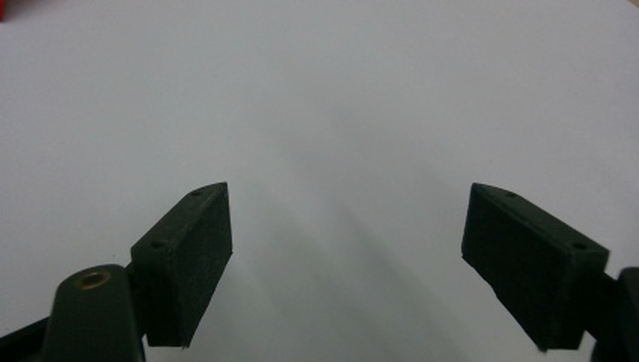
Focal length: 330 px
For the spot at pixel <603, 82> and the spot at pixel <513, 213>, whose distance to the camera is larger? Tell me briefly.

Probably the spot at pixel <603, 82>.

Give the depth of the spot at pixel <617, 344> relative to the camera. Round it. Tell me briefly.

It's roughly 6 cm from the lens.

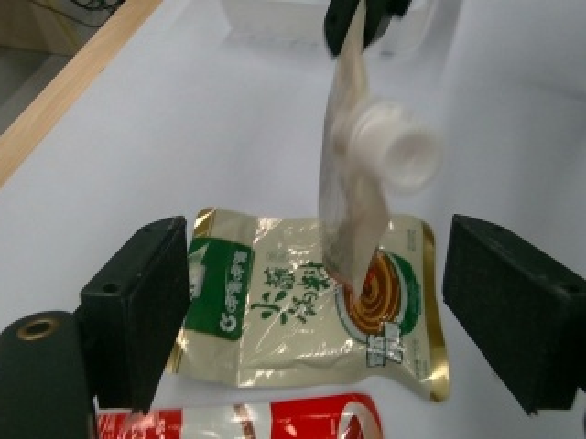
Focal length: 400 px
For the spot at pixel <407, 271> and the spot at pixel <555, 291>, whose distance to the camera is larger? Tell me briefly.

Probably the spot at pixel <407, 271>.

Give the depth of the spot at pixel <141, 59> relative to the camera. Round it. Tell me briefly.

It's roughly 45 cm from the lens.

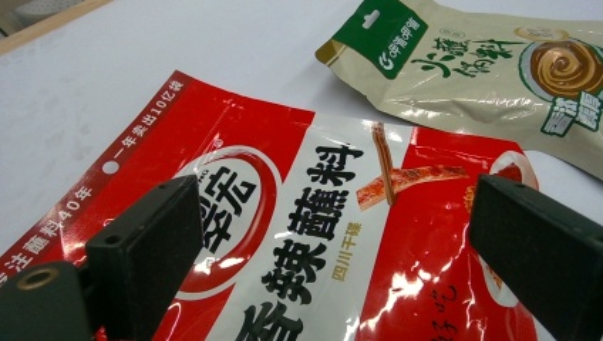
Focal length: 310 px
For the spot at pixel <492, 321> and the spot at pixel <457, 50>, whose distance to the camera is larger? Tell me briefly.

Probably the spot at pixel <457, 50>.

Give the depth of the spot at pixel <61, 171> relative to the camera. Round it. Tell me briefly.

It's roughly 20 cm from the lens.

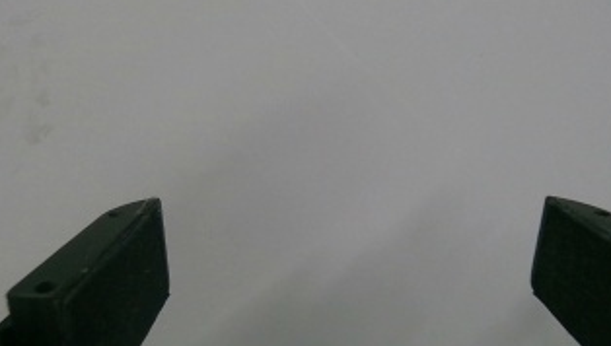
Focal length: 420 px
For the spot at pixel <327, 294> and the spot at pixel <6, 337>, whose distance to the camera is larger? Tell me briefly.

Probably the spot at pixel <327, 294>.

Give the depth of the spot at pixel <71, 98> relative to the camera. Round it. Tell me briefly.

It's roughly 20 cm from the lens.

